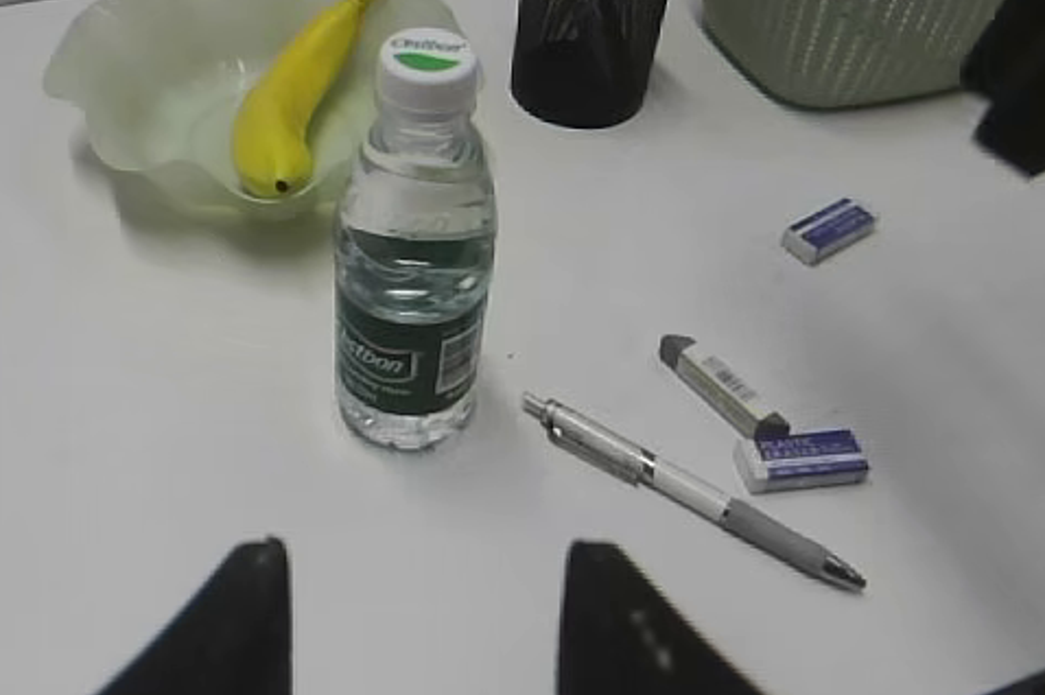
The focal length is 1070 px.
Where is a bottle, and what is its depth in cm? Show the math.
Position in the image: (416, 248)
Endpoints: (338, 233), (495, 245)
Span in pixels = sqrt((495 - 338)**2 + (245 - 233)**2) = 157 px
True span ~ 5.5 cm
Depth = focal length * true span / span in pixels = 1070 * 5.5 / 157 = 37.5 cm
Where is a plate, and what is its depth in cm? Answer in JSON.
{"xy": [149, 75], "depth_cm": 58.0}
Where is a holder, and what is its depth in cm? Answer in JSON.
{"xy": [595, 9], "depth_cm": 54.7}
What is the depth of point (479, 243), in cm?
37.0
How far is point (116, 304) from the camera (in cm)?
48.8
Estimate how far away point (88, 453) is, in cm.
43.1
